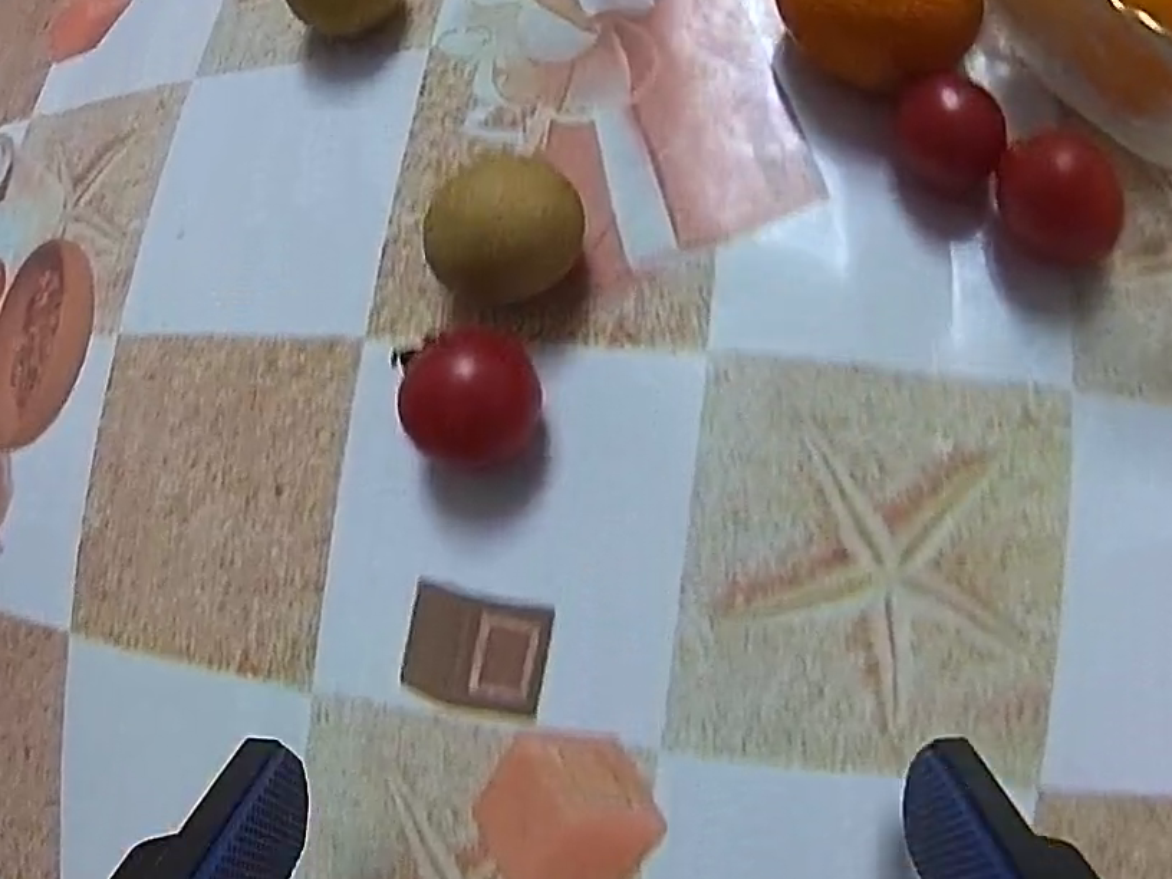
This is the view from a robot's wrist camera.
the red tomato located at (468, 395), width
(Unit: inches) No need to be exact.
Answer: 1in
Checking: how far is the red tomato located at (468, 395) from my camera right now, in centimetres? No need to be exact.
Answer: 13cm
